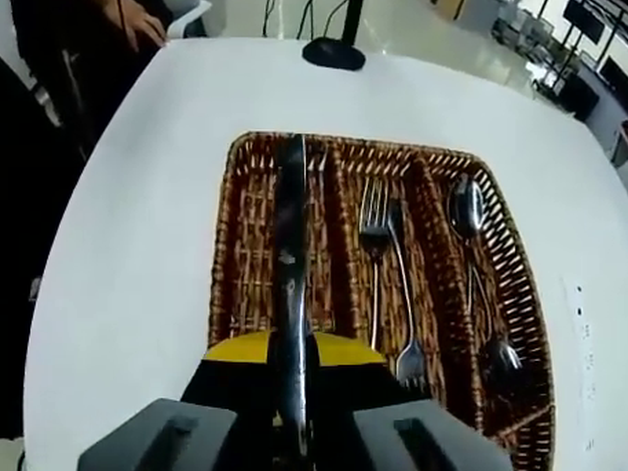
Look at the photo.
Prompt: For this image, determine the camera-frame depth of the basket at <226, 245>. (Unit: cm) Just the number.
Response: 18.4

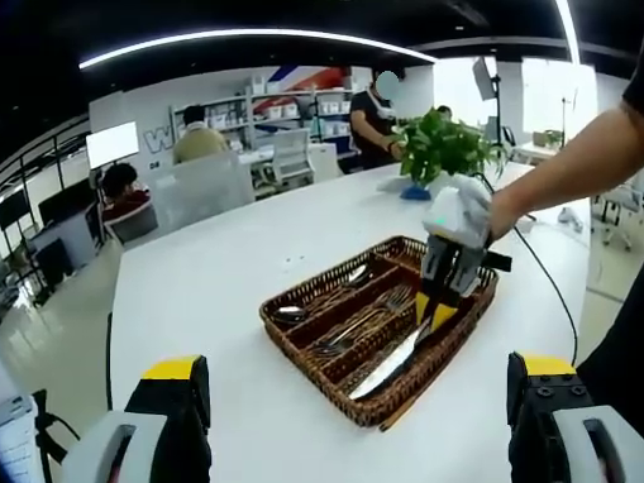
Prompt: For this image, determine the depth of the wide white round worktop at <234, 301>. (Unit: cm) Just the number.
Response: 51.7

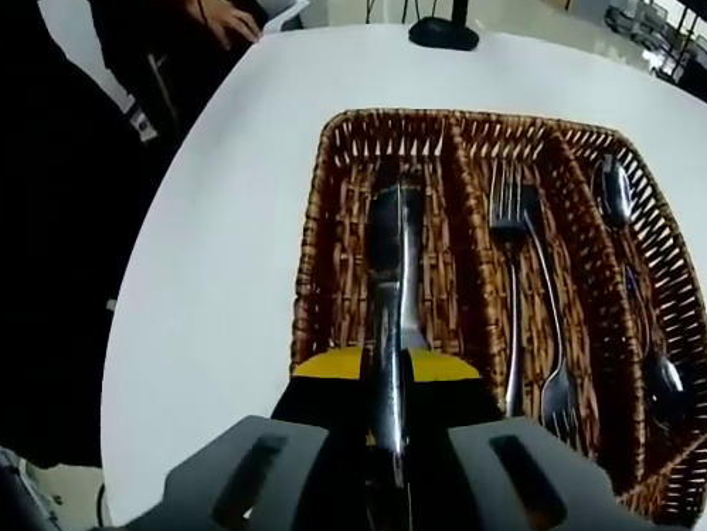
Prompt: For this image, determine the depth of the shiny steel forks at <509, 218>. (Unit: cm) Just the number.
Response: 18.4

